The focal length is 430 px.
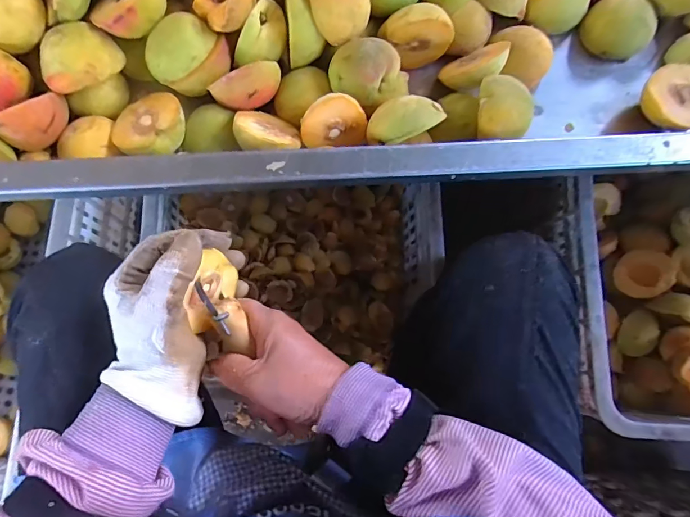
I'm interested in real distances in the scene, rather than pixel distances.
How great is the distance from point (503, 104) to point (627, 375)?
1.485ft

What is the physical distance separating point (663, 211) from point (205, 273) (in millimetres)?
615

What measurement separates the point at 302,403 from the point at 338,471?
6.7 cm

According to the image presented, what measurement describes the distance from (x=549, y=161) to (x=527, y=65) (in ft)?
0.36

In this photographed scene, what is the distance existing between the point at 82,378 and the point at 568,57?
0.51 m

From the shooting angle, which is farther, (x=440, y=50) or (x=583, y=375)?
(x=583, y=375)

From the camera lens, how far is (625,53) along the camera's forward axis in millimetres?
421

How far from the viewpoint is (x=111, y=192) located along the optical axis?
0.32 metres

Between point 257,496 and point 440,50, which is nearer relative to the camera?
point 257,496

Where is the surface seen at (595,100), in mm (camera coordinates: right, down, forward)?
(236, -150, 428)

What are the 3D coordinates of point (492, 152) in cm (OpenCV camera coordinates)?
(11.2, -8.2, 34.2)

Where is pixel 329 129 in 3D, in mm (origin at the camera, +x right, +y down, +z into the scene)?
(-14, -109, 359)

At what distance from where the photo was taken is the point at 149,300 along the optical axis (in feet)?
0.84

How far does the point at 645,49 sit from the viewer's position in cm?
43.2

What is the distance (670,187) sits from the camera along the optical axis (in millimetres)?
611

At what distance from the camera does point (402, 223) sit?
0.64 m

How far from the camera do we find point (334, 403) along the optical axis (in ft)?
0.88

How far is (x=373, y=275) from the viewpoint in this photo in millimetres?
618

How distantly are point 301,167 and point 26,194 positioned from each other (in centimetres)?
20.7

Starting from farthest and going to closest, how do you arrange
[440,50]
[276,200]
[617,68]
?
[276,200] → [617,68] → [440,50]

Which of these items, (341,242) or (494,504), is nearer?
(494,504)

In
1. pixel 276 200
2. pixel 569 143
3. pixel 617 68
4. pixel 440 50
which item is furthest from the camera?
pixel 276 200

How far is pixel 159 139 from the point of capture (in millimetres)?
335
